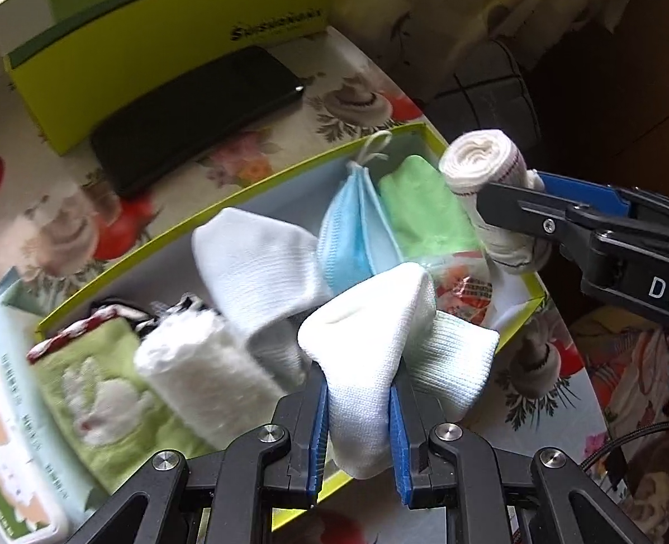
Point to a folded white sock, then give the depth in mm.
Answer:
[376, 346], 106 mm

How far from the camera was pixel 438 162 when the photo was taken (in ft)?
0.76

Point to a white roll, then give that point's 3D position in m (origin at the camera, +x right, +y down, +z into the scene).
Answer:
(200,380), at (-0.052, 0.041, 0.121)

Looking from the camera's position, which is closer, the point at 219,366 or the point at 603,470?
the point at 219,366

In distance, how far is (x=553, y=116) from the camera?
1.919 ft

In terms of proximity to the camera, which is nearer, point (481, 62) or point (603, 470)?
point (603, 470)

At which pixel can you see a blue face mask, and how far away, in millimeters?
[351, 235], 190 millimeters

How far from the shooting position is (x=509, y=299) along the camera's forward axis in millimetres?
230

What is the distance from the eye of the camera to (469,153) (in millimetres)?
151

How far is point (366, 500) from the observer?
0.18 metres

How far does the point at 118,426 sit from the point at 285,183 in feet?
0.51

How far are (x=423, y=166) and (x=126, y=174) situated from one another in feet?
0.66

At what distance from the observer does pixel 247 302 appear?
0.459 feet

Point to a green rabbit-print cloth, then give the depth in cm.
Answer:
(94, 397), 10.9 cm

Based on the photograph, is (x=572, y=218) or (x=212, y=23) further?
(x=212, y=23)

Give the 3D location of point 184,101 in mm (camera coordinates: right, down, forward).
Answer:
(-115, -128, 219)

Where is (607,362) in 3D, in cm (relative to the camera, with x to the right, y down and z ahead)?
(66.9, 22.1, 62.7)

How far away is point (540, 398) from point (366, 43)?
1.224 ft

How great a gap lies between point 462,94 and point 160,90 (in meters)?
0.47

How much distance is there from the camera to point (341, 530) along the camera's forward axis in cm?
16.8

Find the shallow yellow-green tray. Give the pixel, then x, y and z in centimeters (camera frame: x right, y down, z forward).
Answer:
(267, 184), at (-3.8, -4.9, 18.8)

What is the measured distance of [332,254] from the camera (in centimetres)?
18.9
